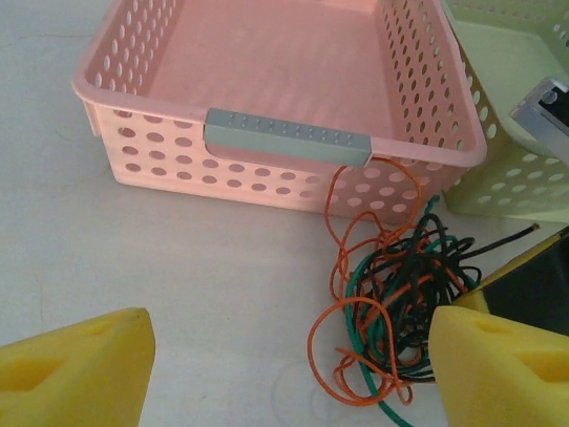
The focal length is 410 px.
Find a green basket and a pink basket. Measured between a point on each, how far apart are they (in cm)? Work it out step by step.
Green basket: at (530, 15), depth ≈ 46.0 cm
Pink basket: at (332, 44), depth ≈ 38.5 cm
Difference in the image plane ≈ 23.9 cm
Depth difference = 46.0 - 38.5 = 7.5 cm
Distance = √(difference in the image plane² + depth difference²) = √(23.9² + 7.5²) = 25.0 cm
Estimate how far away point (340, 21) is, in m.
0.41
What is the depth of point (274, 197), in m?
0.25
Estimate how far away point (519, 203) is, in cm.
27.0
